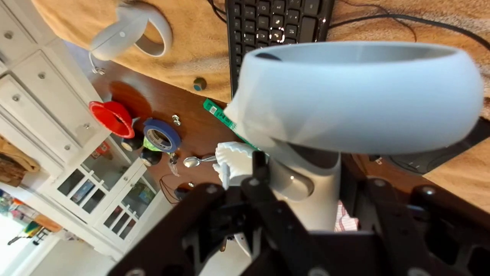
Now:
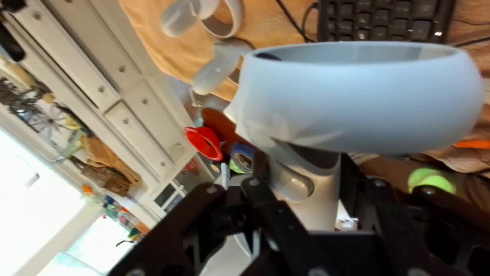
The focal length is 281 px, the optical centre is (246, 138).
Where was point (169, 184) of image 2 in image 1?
[76, 170]
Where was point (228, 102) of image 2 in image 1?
[138, 74]
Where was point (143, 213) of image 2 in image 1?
[44, 204]
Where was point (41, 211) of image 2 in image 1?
out of view
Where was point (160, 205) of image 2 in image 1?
[66, 194]
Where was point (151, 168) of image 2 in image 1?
[53, 152]
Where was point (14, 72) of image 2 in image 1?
out of view
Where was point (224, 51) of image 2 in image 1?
[129, 14]
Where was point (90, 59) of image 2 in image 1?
out of view
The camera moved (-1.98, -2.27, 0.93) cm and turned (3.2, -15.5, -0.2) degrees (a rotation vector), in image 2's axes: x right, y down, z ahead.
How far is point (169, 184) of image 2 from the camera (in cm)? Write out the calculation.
In image 1: (76, 170)
Lens distortion: small
Corrected for the turn = (76, 170) rotated by (-3.2, 15.5, 0.2) degrees = (166, 181)
Disparity in x = 166 - 169 = -3 px, too small to triangulate
Depth ≈ 229.2 cm
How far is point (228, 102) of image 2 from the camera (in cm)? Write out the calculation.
In image 1: (138, 74)
Lens distortion: small
Corrected for the turn = (138, 74) rotated by (-3.2, 15.5, 0.2) degrees = (220, 94)
Disparity in x = 220 - 228 = -8 px, too small to triangulate
Depth ≈ 70.5 cm
